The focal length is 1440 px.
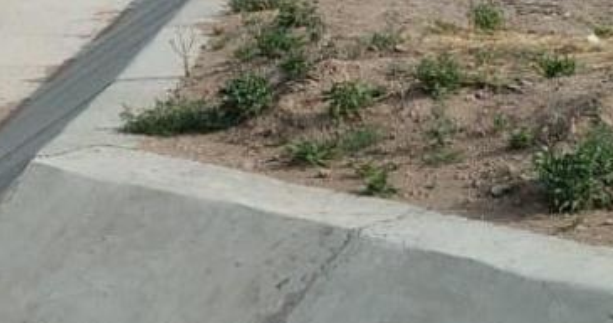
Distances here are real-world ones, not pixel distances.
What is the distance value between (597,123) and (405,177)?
3.03ft

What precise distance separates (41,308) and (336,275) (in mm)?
1444

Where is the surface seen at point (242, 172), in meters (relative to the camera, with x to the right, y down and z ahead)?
(-0.32, 0.05, 7.16)

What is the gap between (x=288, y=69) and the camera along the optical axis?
8.95 m

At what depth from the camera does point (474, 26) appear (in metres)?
10.4

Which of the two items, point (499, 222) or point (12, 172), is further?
point (12, 172)

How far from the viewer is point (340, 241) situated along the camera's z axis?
227 inches

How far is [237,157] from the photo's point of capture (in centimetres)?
769

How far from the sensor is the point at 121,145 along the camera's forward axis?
26.5 ft

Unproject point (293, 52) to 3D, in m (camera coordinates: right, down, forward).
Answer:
(-0.09, -0.73, 9.72)

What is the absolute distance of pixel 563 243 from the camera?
5.60 meters

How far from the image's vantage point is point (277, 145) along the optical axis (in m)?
7.85

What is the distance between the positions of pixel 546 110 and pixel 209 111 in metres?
2.16

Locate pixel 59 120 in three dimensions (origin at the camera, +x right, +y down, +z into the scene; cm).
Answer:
(-173, -28, 998)

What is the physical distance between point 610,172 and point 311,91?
104 inches

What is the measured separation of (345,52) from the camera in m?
9.28

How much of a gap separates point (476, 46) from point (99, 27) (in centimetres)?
817

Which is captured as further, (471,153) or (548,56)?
(548,56)

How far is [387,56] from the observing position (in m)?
9.09

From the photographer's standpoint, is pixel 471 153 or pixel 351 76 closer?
pixel 471 153

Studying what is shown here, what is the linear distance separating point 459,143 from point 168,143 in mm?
1783
